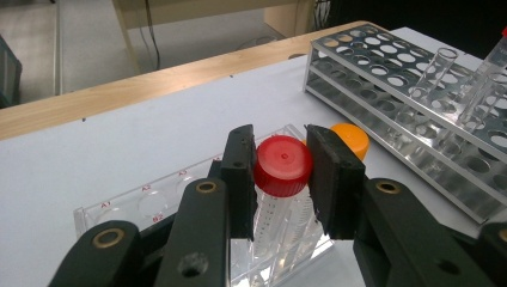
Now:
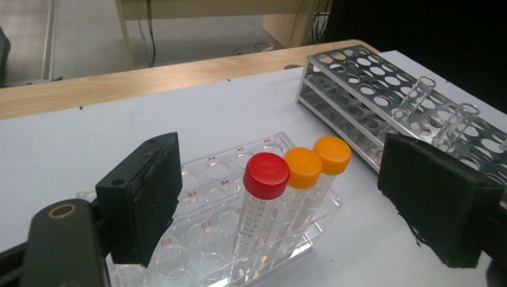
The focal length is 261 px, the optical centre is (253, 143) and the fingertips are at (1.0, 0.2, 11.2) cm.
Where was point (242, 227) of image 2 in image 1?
[254, 233]
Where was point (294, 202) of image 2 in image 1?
[310, 200]
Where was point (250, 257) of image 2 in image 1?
[267, 263]
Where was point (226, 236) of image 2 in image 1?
[237, 243]
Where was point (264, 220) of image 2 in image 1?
[279, 222]
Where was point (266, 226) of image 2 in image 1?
[280, 228]
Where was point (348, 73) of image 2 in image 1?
[357, 55]
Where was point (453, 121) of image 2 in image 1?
[480, 95]
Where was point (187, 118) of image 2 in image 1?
[190, 120]
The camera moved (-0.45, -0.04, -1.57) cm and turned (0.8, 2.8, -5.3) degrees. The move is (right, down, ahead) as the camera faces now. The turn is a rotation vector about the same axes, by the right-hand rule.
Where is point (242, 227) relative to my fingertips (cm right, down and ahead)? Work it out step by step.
Same point in image 1: (254, 233)
Lens distortion: small
With the camera's turn undone = (254, 233) rotated by (-0.8, -2.8, 5.3) degrees = (233, 236)
Disparity in x = 233 - 242 = -9 px, too small to triangulate
Depth ≈ 14.9 cm
Right of the camera = (x - centre x) × depth / focal length = (242 - 253) × 14.9 / 261 = -0.6 cm
Down from the camera = (y - centre y) × depth / focal length = (227 - 143) × 14.9 / 261 = 4.8 cm
From the fingertips = (right, down, depth) - fingertips = (-0.6, 4.8, 14.9) - (1.0, 0.2, 11.2) = (-1.6, 4.6, 3.7) cm
If I closed now, would that point be between the fingertips? no
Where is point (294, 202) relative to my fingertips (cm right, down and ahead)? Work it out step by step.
Same point in image 1: (310, 200)
Lens distortion: small
With the camera's turn undone = (310, 200) rotated by (-0.8, -2.8, 5.3) degrees = (291, 208)
Disparity in y = 208 - 202 = 6 px, too small to triangulate
Depth ≈ 14.6 cm
Right of the camera = (x - centre x) × depth / focal length = (294 - 253) × 14.6 / 261 = 2.3 cm
Down from the camera = (y - centre y) × depth / focal length = (202 - 143) × 14.6 / 261 = 3.3 cm
From the fingertips = (right, down, depth) - fingertips = (2.3, 3.3, 14.6) - (1.0, 0.2, 11.2) = (1.3, 3.1, 3.4) cm
If I closed now, would that point be between the fingertips? no
